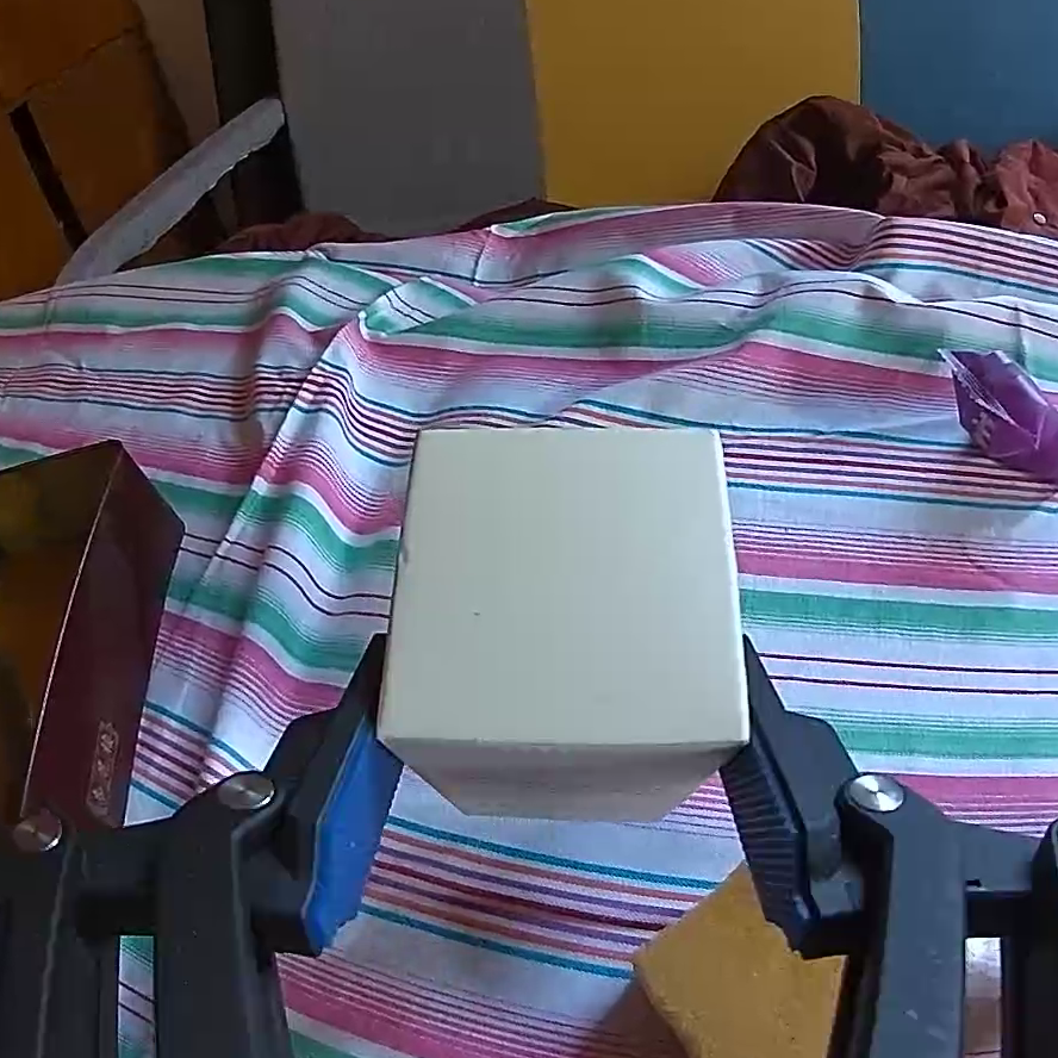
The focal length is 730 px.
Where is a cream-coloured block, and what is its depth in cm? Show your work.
Pixel: (564, 612)
Endpoints: (390, 622), (741, 627)
Apparent size = sqrt((741 - 390)**2 + (627 - 622)**2) = 351 px
True size ~ 4.9 cm
Distance from the camera = focal length * true size / apparent size = 730 * 4.9 / 351 = 10.2 cm
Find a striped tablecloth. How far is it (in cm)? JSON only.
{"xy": [1052, 601], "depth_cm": 21.9}
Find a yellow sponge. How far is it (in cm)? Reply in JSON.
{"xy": [742, 1018], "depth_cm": 12.4}
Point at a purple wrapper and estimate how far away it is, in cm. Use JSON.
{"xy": [1010, 418], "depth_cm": 23.3}
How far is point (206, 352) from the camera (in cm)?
41.2
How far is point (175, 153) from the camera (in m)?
1.267
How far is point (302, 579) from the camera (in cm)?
26.9
